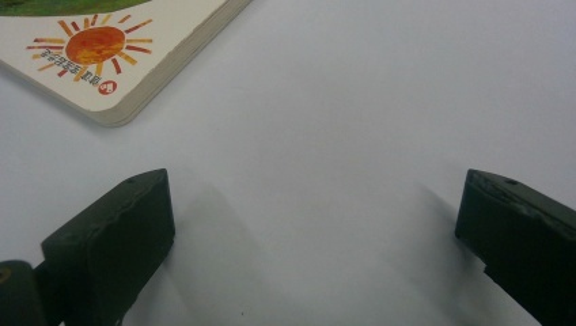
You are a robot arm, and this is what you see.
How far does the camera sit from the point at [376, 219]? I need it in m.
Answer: ~0.107 m
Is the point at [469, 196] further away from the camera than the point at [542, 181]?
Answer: No
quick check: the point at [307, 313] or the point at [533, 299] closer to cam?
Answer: The point at [533, 299]
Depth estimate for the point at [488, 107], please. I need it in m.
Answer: ~0.128 m
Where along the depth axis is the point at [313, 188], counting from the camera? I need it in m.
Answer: ~0.112 m
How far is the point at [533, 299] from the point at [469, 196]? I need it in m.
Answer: ~0.027 m
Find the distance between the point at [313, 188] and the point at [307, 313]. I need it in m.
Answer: ~0.042 m
